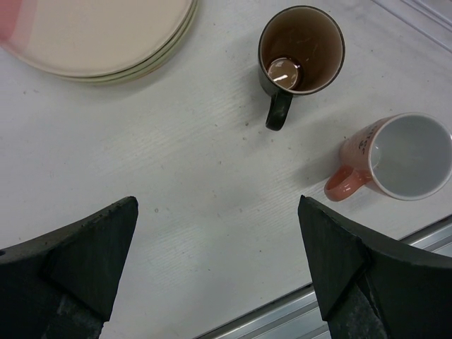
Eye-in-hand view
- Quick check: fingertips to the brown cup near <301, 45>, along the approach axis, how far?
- 0.178 m
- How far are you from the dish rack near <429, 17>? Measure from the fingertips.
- 0.322 m
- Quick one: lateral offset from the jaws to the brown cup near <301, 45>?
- 0.076 m right
